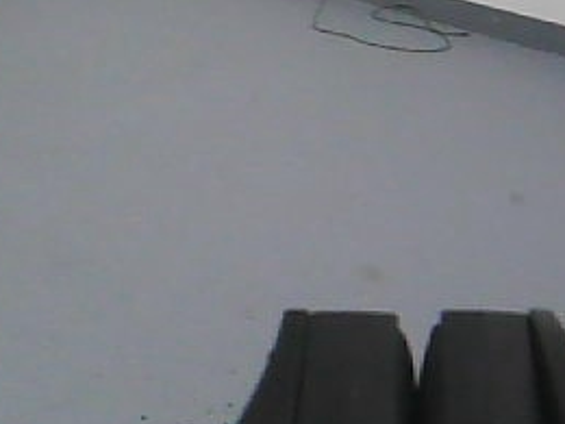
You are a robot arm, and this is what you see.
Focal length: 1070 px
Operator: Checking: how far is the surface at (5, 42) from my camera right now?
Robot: The depth is 317 centimetres.
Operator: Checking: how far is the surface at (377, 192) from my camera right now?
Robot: The depth is 232 centimetres.
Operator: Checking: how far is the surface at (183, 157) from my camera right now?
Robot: The depth is 246 centimetres.
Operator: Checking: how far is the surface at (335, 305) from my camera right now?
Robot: The depth is 184 centimetres.
